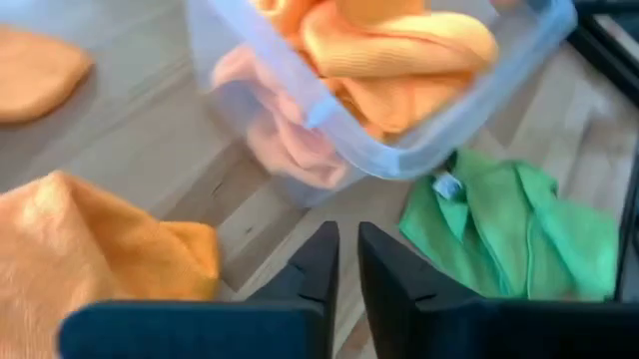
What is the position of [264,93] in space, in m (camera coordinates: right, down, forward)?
(-0.045, -0.069, 0.251)

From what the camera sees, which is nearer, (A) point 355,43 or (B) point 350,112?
(A) point 355,43

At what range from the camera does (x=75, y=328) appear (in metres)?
0.034

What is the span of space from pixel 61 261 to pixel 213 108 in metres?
0.157

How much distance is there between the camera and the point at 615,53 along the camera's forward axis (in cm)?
54.8

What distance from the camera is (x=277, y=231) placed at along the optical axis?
0.855 feet

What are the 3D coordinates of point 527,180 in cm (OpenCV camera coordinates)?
(21.8, -0.1, 33.9)

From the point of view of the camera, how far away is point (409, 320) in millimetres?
61

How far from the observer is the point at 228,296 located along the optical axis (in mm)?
233

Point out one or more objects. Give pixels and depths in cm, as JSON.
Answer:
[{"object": "orange towel", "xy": [91, 253], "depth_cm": 17.7}]

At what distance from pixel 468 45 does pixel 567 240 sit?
0.246m

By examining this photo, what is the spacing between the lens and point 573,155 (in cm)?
42.0

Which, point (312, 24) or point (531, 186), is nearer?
point (312, 24)

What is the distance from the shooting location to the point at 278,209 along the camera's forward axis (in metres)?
0.267

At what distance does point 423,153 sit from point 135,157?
211mm

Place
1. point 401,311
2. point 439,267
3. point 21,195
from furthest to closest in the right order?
point 439,267
point 21,195
point 401,311

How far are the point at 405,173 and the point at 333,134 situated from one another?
0.115 feet

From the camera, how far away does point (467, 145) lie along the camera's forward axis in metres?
0.360
